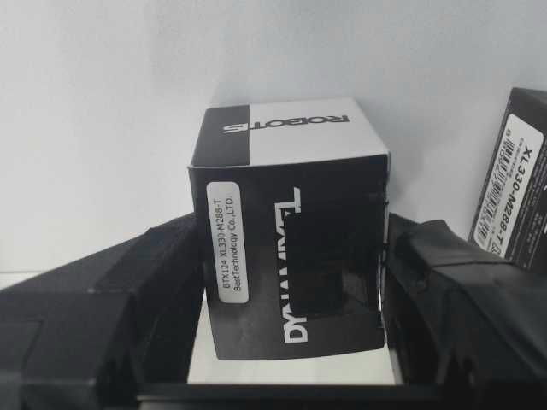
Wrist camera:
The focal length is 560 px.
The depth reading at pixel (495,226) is 17.8 cm.
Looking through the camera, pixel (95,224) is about 19.9 cm away.
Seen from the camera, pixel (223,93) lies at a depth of 17.7 cm.
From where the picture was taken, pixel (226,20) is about 16.8 cm away.
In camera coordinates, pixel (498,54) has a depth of 17.0 cm.
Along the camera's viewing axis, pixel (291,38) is 16.9 cm out.
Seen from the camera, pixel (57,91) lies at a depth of 17.9 cm.
